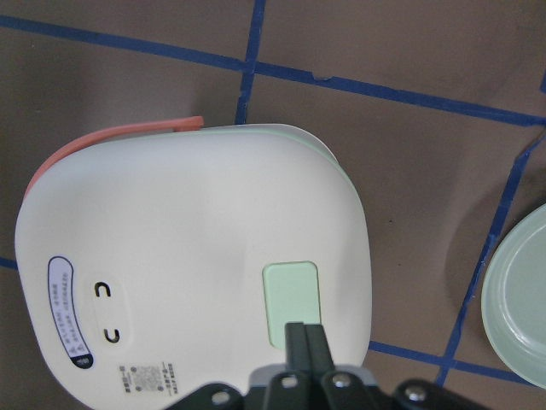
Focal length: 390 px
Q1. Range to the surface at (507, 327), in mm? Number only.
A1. 358

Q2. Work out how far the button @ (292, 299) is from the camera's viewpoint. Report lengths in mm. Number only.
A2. 186

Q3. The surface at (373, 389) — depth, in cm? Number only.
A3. 11.7

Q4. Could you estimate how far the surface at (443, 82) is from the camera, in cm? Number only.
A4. 32.7

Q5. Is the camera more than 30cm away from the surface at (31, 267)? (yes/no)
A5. no

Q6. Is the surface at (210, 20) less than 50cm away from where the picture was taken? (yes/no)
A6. yes

